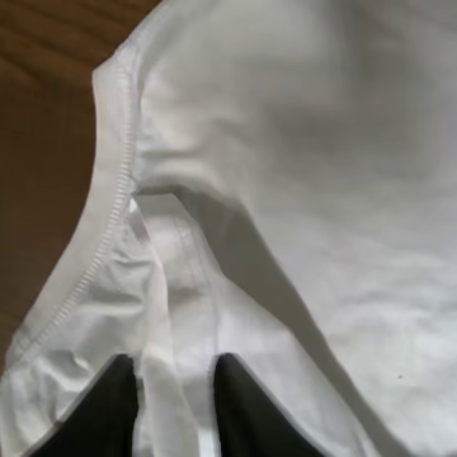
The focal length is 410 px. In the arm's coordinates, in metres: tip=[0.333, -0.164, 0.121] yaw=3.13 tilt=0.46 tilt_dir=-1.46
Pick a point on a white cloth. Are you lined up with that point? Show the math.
White cloth: pixel (326, 232)
Going straight down, the gripper lands at: (186, 300)
Gap right in the picture ≈ 0.074 m
Gap up in the picture ≈ 0.033 m
Picture right, in the arm's axes = (cos(yaw), sin(yaw)) = (cos(3.13), sin(3.13)) = (-1.000, 0.012)
Picture up, in the arm's axes = (-sin(yaw), cos(yaw)) = (-0.012, -1.000)
Move = gap right · picture right + gap up · picture up = 0.074 · (-1.000, 0.012) + 0.033 · (-0.012, -1.000) = (-0.074, -0.032) m
Goal = tip + move = (0.333, -0.164) + (-0.074, -0.032) = (0.259, -0.196) m
Length of the move = √((-0.074)² + (-0.032)²) = 0.081 m
Lined up (within 0.02 m)? 0.081 ≥ 0.02, so no
